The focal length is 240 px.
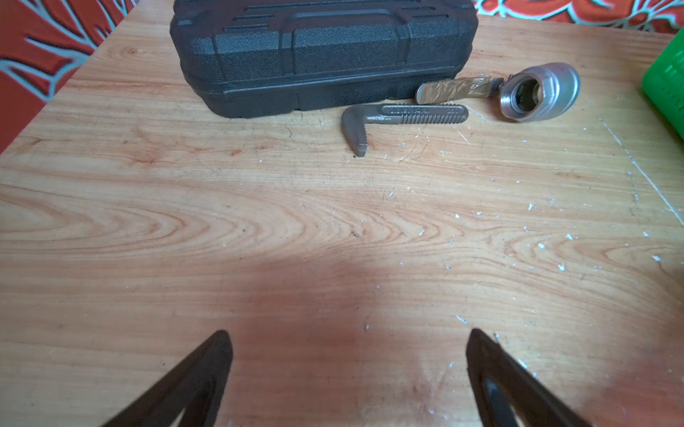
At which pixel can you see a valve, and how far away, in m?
(537, 93), 0.208 m

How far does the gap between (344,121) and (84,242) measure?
0.670 ft

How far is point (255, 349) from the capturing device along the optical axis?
0.138 meters

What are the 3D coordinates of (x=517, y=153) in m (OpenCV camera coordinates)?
(0.159, -0.046, 0.222)

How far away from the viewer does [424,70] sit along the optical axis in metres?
0.208

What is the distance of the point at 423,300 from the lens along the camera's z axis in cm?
15.7

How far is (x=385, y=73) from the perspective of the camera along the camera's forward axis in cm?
20.0

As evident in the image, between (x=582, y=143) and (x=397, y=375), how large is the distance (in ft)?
0.879

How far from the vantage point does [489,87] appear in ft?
0.798

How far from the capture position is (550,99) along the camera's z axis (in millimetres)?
201

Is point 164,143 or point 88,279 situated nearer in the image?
point 88,279

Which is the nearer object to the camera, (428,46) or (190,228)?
(190,228)

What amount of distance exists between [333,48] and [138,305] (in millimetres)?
204

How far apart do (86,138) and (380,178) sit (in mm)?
248

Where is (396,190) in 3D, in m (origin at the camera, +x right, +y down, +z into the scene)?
(0.041, -0.012, 0.195)

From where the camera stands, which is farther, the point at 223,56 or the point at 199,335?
the point at 223,56

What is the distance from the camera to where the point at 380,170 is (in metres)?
0.203

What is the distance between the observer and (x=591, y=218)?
0.638 feet
